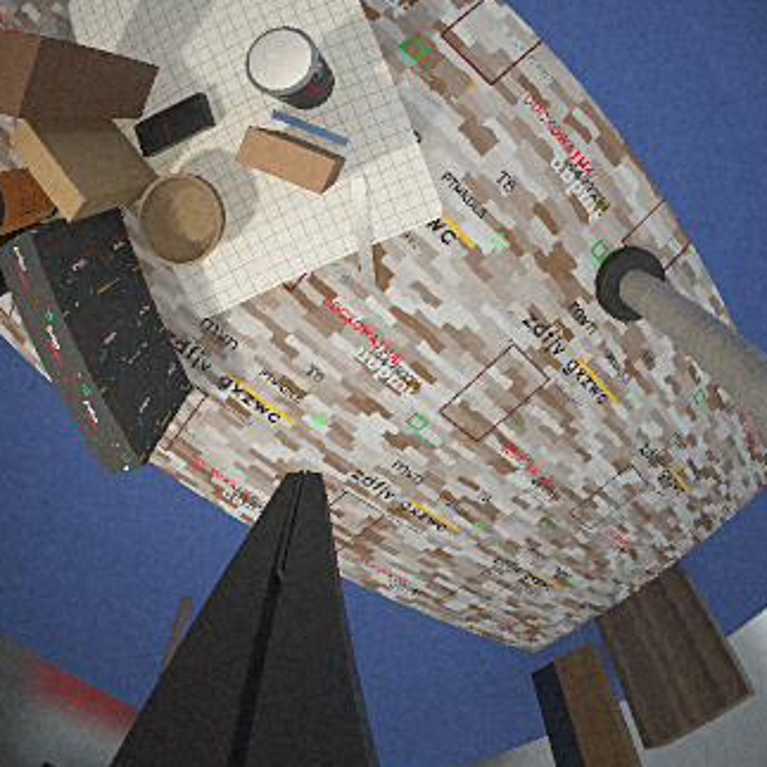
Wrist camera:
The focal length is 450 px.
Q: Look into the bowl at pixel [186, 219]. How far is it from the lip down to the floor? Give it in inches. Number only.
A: 1.5
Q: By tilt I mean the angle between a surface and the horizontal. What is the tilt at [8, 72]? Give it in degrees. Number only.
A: 0
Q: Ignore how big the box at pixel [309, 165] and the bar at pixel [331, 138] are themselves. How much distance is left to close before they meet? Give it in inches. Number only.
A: 0.4
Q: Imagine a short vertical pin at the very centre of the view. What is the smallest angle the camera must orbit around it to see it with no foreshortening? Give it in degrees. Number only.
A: 61
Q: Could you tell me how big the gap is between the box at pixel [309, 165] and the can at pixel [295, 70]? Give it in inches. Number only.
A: 1.1
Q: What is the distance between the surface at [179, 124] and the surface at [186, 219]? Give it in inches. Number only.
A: 4.0
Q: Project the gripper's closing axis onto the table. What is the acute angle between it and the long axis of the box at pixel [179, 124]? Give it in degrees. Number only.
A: 13
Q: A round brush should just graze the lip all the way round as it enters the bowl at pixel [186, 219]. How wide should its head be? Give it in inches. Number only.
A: 3.3
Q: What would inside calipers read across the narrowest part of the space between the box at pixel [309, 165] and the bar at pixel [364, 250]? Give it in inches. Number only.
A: 0.5
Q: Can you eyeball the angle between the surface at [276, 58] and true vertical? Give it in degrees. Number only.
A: 90
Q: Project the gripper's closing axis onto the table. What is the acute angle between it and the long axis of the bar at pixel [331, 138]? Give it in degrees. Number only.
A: 29
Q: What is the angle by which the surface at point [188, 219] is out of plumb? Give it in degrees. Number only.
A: 90
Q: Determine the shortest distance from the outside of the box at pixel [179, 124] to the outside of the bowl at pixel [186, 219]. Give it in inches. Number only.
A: 1.3
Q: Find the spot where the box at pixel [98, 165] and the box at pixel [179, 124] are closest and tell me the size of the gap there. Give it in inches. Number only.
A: 0.4
